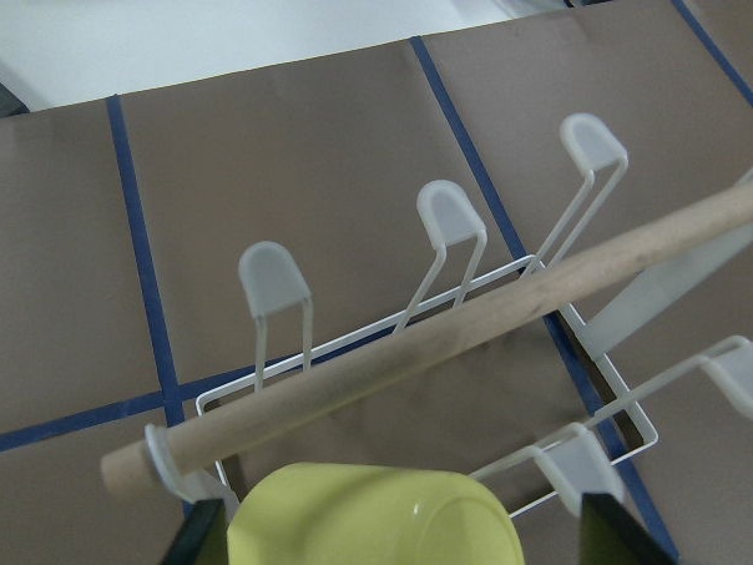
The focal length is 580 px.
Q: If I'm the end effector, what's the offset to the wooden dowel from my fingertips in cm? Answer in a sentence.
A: It needs 3.8 centimeters left, 2.5 centimeters up and 0.1 centimeters forward.
